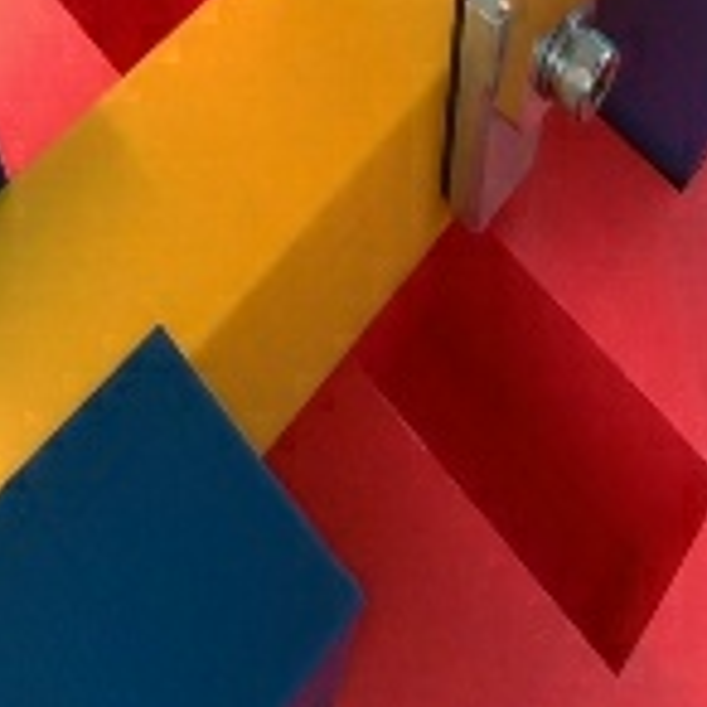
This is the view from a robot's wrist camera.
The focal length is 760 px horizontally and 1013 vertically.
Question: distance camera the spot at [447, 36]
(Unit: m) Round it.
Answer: About 0.12 meters.

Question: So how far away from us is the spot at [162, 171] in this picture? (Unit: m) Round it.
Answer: About 0.11 meters.

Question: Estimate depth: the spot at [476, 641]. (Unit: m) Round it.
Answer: About 0.13 meters.

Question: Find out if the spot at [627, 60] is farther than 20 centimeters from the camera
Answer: No.

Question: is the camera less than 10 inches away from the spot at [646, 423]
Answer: Yes.

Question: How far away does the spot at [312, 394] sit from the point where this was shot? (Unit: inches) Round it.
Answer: About 5 inches.

